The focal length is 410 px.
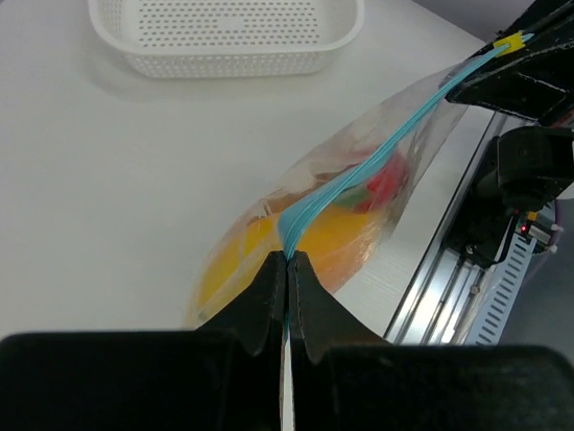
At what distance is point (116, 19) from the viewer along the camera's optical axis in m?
0.559

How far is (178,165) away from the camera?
538 mm

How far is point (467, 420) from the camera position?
30mm

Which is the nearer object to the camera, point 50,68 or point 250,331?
point 250,331

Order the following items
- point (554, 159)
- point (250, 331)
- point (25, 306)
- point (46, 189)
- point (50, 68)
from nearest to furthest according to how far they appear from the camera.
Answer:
1. point (250, 331)
2. point (554, 159)
3. point (25, 306)
4. point (46, 189)
5. point (50, 68)

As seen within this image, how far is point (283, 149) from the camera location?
562 millimetres

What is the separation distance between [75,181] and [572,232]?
0.679 m

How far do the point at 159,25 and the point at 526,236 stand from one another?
1.994ft

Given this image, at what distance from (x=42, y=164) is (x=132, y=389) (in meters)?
0.579

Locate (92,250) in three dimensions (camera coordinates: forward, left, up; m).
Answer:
(0.493, 0.237, -0.043)

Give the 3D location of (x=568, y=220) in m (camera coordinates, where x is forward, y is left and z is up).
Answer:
(0.576, -0.400, -0.007)

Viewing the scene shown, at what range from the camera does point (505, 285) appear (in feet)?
1.760

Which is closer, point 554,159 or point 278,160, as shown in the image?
point 554,159

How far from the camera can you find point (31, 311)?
1.526 ft

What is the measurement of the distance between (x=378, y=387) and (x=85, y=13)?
71.4 centimetres

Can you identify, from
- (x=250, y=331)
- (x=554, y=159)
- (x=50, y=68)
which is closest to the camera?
(x=250, y=331)

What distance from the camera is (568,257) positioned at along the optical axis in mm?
559

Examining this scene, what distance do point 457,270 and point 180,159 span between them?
15.60 inches

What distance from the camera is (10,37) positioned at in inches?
22.41

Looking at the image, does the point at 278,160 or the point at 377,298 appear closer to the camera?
the point at 377,298

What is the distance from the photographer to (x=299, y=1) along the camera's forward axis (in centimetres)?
64.1

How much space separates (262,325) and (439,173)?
551 mm

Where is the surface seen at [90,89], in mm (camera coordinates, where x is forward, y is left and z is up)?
(557, 273, 175)
